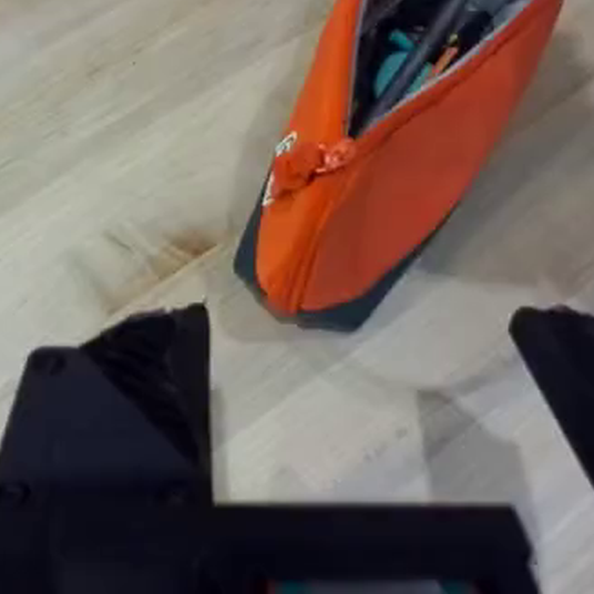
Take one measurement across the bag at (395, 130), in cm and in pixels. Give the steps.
True size ≈ 10.3 cm
Edges: (299, 91), (481, 165)
Size in the image = sqrt((481 - 299)^2 + (165 - 91)^2) = 196 px
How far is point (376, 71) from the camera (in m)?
0.385
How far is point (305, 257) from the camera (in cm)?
29.8
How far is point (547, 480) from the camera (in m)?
0.321
